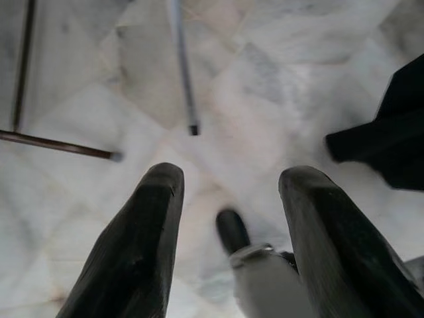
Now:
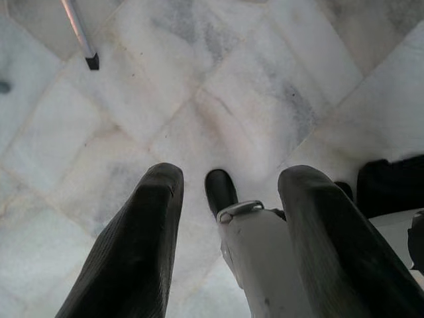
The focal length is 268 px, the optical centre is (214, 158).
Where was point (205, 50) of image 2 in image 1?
[294, 110]
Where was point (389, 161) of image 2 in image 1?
out of view
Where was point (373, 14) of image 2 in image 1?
out of view
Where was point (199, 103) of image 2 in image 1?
[292, 158]
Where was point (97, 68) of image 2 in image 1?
[197, 134]
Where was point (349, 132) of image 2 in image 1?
out of view
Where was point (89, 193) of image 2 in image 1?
[194, 251]
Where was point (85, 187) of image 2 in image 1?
[190, 246]
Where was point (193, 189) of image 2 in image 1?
hidden
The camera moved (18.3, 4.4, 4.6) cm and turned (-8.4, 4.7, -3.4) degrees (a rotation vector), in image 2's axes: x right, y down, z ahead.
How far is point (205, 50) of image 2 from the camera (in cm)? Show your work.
Match in image 1: (294, 110)
Lens distortion: small
With the camera's turn undone = (294, 110) rotated by (8.4, -4.7, 3.4) degrees = (277, 74)
Parallax in x = 277 - 205 = 72 px
Pixels from centre = 277 - 214 = 63 px
Depth = (focal length · move right - pixels from centre · move ahead) / parallax = (268 · 18.3 - 63 · 4.6) / 72 = (4904.4 - 289.8) / 72 = 4614.6 / 72 = 64.1 cm
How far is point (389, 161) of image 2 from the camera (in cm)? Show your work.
Match in image 1: out of view, so can't triangulate
Depth ≈ 67.6 cm
